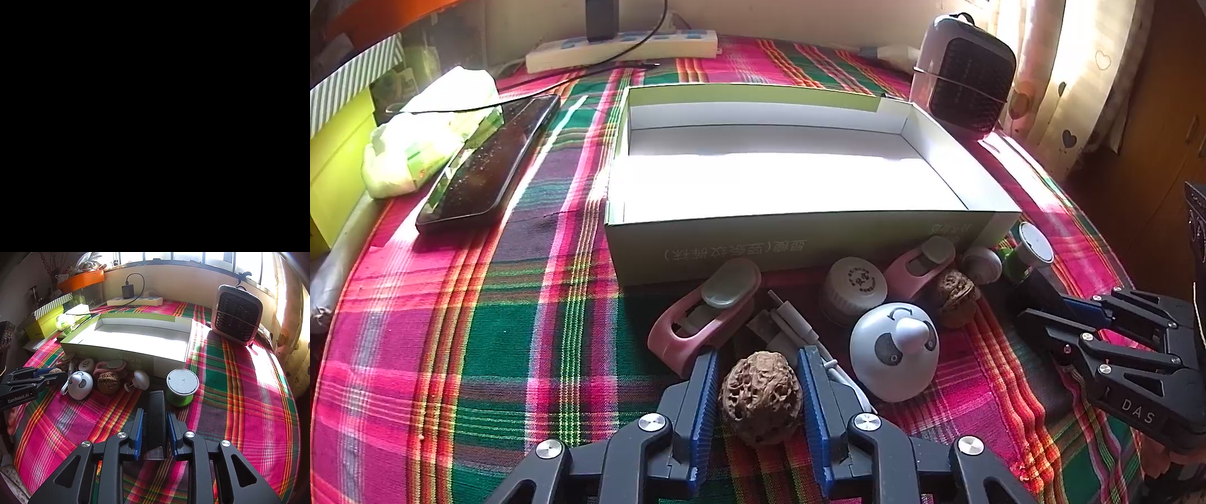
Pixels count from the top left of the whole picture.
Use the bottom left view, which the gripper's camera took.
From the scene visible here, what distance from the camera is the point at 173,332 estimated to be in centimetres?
23.9

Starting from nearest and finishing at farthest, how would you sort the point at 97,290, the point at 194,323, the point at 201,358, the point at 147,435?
the point at 147,435, the point at 201,358, the point at 194,323, the point at 97,290

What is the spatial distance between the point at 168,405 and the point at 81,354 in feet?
0.552

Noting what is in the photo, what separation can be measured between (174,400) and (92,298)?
666 millimetres

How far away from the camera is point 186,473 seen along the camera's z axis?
0.087 meters

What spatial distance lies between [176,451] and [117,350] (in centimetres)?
13.3

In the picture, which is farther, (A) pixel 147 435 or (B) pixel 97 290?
(B) pixel 97 290

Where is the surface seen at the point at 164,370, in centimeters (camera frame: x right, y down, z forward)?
(1.3, -1.4, 14.7)

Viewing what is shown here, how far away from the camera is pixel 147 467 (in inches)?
3.64

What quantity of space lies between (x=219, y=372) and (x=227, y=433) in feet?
0.315

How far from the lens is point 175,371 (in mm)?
126

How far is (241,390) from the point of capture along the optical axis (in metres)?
0.145

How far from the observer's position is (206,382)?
15.7 centimetres

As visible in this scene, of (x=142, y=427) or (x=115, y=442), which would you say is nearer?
(x=115, y=442)

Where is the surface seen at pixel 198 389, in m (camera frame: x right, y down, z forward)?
(0.058, 0.010, 0.147)

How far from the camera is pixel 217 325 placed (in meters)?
0.226

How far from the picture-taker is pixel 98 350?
0.518 ft
